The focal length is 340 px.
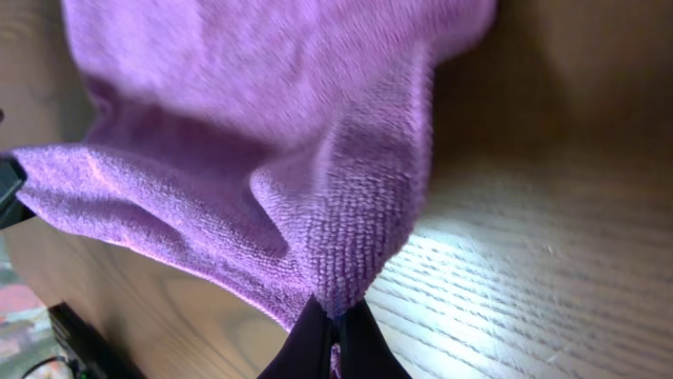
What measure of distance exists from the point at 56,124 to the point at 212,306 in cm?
28.7

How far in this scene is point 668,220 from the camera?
0.09 m

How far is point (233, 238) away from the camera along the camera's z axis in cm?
14.3

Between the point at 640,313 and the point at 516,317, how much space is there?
3.5cm

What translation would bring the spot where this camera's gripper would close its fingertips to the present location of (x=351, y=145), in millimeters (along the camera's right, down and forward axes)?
(6, -47, 4)

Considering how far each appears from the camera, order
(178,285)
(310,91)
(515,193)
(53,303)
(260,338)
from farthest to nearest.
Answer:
(53,303) → (178,285) → (260,338) → (310,91) → (515,193)

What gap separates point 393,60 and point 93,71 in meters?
0.26

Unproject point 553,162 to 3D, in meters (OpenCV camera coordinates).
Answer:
(0.068, -0.008, 0.105)

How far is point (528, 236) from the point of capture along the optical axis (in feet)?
0.37

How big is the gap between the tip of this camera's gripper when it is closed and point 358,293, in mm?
18

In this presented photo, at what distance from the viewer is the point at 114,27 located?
0.23 m

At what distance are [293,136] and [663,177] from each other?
0.13m

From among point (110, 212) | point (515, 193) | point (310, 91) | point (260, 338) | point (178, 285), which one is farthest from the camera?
point (178, 285)

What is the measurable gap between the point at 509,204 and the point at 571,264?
26 mm

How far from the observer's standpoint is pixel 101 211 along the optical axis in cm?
18.7

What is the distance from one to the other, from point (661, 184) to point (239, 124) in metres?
0.17

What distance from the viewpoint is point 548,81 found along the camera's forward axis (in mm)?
101

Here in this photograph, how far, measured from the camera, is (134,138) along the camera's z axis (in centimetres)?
24.3

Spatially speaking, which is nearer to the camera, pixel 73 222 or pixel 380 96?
pixel 380 96

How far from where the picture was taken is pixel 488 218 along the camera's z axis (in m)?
0.12

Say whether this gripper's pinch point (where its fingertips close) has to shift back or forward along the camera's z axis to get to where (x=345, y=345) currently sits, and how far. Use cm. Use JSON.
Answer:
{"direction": "back", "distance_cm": 3.2}

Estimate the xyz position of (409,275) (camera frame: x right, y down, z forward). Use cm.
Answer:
(3.2, 3.7, 14.5)

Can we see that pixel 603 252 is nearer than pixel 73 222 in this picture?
Yes

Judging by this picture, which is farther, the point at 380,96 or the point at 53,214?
the point at 53,214

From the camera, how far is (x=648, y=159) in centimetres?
9.2

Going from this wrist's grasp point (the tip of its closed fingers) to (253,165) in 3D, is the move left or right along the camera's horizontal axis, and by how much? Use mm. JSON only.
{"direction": "left", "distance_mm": 40}

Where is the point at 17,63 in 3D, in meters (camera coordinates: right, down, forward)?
(-0.369, -0.145, 0.395)
